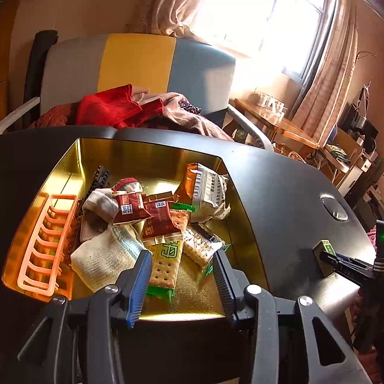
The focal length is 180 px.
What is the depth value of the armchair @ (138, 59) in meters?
0.739
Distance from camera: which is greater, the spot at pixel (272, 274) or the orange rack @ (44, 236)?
spot at pixel (272, 274)
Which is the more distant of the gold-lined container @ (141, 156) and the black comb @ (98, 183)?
gold-lined container
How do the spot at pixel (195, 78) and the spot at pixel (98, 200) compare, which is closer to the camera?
spot at pixel (98, 200)
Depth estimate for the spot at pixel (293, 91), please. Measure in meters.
1.282
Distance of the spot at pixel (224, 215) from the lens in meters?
0.235
